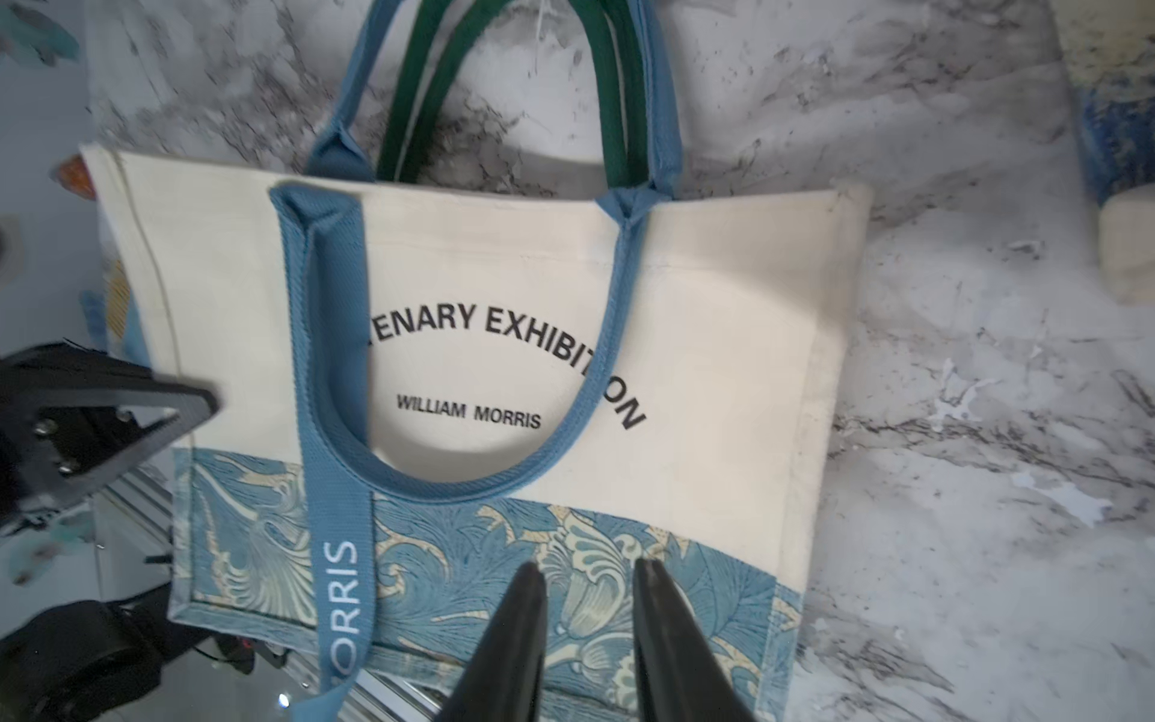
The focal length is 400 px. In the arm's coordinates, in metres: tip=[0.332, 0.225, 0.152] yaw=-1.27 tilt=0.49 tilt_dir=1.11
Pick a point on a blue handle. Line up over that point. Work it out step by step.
Blue handle: at (331, 349)
Spot straight below the gripper: (658, 451)
Gap right in the picture: about -0.156 m
Gap up in the picture: about 0.039 m
Picture right, in the arm's axes = (cos(yaw), sin(yaw)) = (cos(-1.27), sin(-1.27)) = (0.296, -0.955)
Picture up, in the arm's axes = (-sin(yaw), cos(yaw)) = (0.955, 0.296)
Move = gap right * picture right + gap up * picture up = -0.156 * (0.296, -0.955) + 0.039 * (0.955, 0.296) = (-0.009, 0.161) m
Goal = tip + move = (0.332, 0.225) + (-0.009, 0.161) = (0.323, 0.386) m
Length of the move = sqrt((-0.009)^2 + 0.161^2) = 0.161 m
Lined up before moving (within 0.02 m)? 0.161 >= 0.02, so no
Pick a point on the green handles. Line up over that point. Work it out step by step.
Green handles: at (615, 94)
Spot straight below the gripper: (658, 451)
Gap right in the picture: about -0.034 m
Gap up in the picture: about 0.161 m
Picture right, in the arm's axes = (cos(yaw), sin(yaw)) = (cos(-1.27), sin(-1.27)) = (0.296, -0.955)
Picture up, in the arm's axes = (-sin(yaw), cos(yaw)) = (0.955, 0.296)
Move = gap right * picture right + gap up * picture up = -0.034 * (0.296, -0.955) + 0.161 * (0.955, 0.296) = (0.144, 0.080) m
Goal = tip + move = (0.332, 0.225) + (0.144, 0.080) = (0.476, 0.305) m
Length of the move = sqrt(0.144^2 + 0.080^2) = 0.165 m
Lined up before moving (within 0.02 m)? 0.165 >= 0.02, so no
